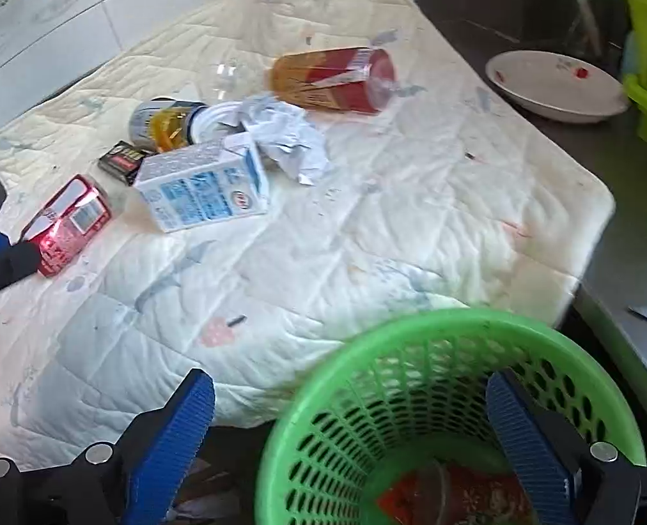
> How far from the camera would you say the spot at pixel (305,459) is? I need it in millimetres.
About 273mm.
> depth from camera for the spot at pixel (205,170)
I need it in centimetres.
About 30.5cm.
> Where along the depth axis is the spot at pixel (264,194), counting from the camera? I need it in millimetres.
Approximately 350mm.
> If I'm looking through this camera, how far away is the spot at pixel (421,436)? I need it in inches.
Somewhere near 16.9in.
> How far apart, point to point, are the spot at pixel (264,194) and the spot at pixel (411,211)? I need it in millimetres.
About 132mm.
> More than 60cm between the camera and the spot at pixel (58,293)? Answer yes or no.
no
